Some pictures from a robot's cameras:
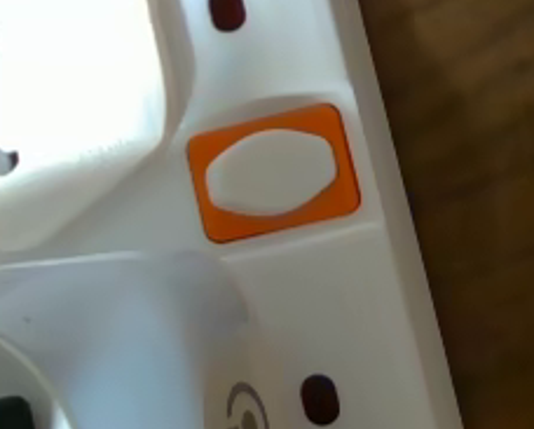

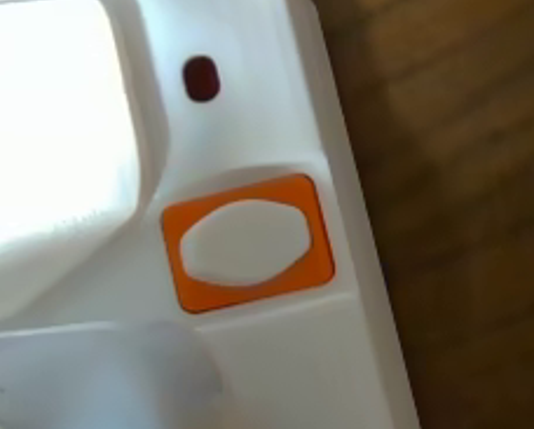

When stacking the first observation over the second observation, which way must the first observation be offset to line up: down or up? down
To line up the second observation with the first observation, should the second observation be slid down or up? up
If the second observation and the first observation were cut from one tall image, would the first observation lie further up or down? down
